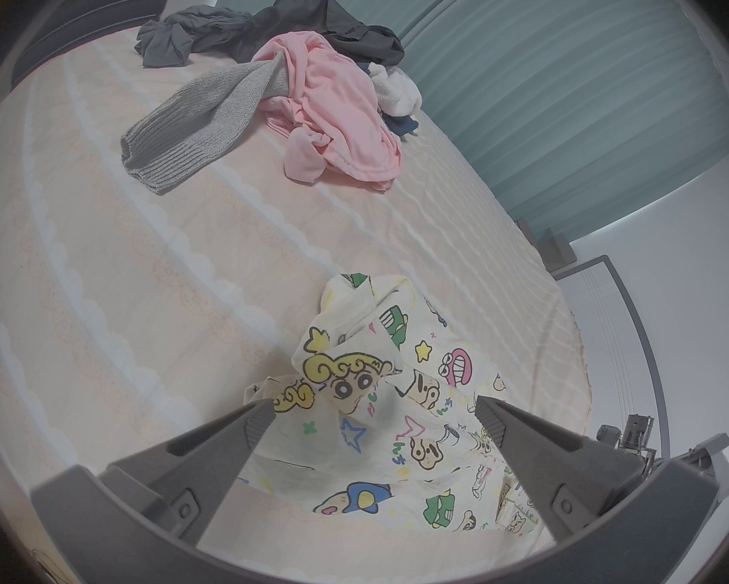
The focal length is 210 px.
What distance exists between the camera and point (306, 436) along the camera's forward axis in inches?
3.98

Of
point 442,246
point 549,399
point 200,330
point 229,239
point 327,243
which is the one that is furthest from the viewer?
point 549,399

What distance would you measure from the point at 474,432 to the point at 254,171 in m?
0.370

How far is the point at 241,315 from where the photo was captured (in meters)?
0.137

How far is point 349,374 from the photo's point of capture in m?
0.114

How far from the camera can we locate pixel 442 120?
103.1 centimetres

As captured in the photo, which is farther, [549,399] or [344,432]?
[549,399]

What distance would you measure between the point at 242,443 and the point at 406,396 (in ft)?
0.425

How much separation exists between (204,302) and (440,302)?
0.259m

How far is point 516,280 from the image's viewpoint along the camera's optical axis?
596 mm

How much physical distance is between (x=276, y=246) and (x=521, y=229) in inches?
66.36

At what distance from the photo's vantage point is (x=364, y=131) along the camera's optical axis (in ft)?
0.758

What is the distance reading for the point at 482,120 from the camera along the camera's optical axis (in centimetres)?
93.9

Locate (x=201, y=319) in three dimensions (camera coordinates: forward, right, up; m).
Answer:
(0.120, -0.106, -0.017)

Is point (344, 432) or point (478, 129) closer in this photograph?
point (344, 432)

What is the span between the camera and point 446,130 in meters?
1.067

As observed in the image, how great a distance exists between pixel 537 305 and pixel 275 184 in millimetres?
837

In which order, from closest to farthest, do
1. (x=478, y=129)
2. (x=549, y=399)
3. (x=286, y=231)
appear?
1. (x=286, y=231)
2. (x=549, y=399)
3. (x=478, y=129)

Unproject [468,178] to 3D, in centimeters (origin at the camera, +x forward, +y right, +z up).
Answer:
(73.5, 40.7, 44.9)

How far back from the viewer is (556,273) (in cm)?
115.7

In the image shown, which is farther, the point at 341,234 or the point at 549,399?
the point at 549,399

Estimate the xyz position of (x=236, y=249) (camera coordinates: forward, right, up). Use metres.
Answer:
(0.150, -0.098, 0.033)

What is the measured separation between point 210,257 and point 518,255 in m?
0.971
